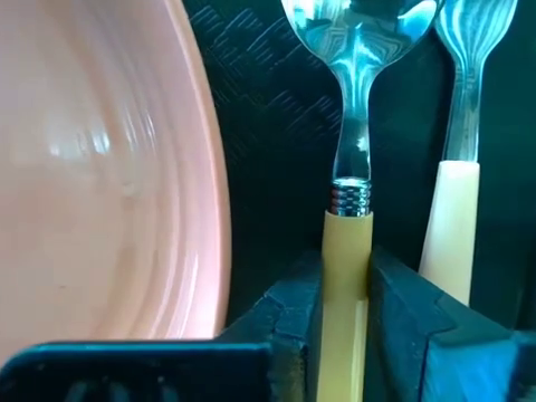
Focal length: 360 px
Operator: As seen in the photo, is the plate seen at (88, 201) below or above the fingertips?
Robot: above
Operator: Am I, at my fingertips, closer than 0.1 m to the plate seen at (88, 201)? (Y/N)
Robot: Y
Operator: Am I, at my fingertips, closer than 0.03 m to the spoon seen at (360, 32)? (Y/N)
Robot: N
